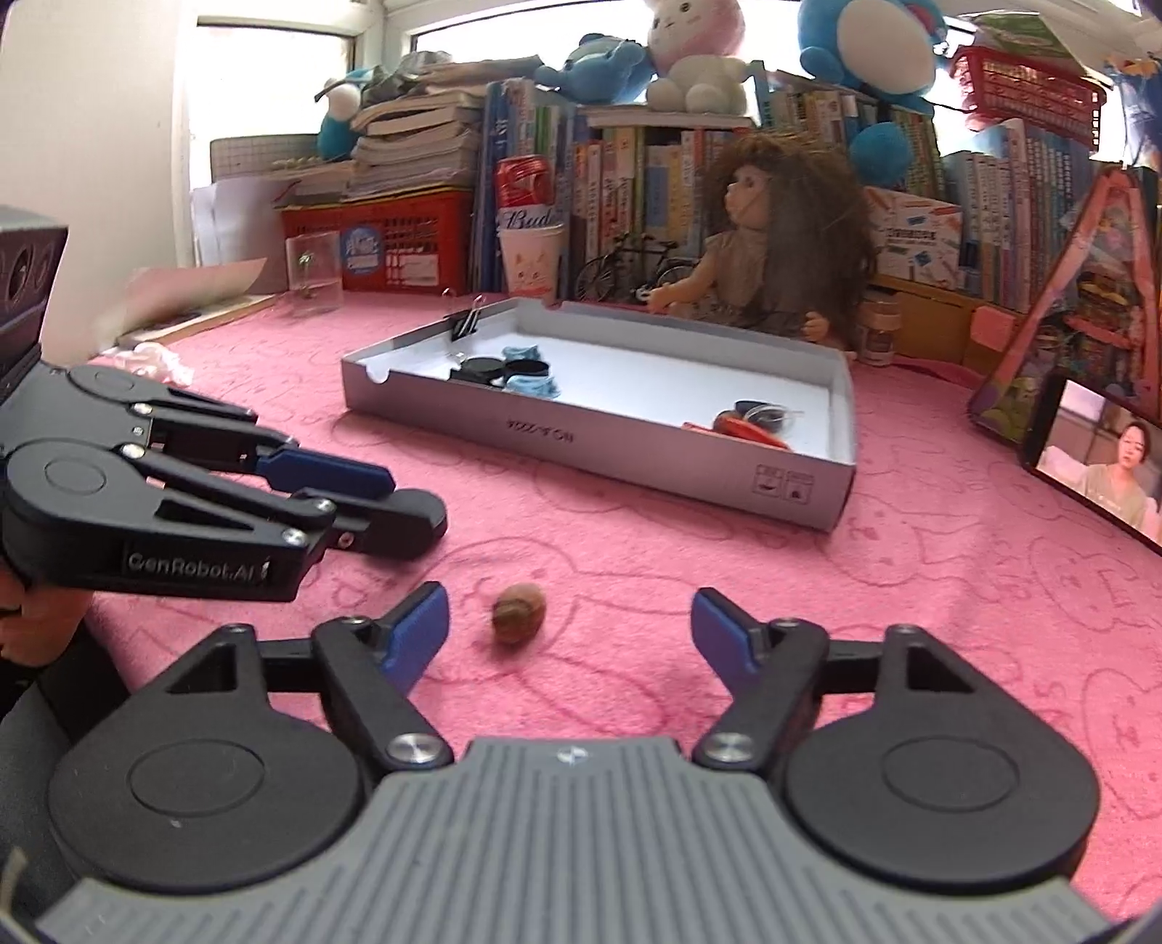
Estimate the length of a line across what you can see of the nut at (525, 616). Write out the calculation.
Real size ~ 1.7 cm
Opposite edges: (490, 616), (545, 616)
Size in pixels = 545 - 490 = 55 px
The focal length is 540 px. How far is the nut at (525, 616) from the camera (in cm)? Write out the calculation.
Depth = focal length * real size / size in pixels = 540 * 1.7 / 55 = 16.7 cm
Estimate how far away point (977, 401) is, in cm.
34.6
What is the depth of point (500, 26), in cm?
73.0
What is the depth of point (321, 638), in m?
0.08
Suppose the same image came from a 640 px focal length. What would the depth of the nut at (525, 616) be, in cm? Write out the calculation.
Depth = focal length * real size / size in pixels = 640 * 1.7 / 55 = 19.8 cm
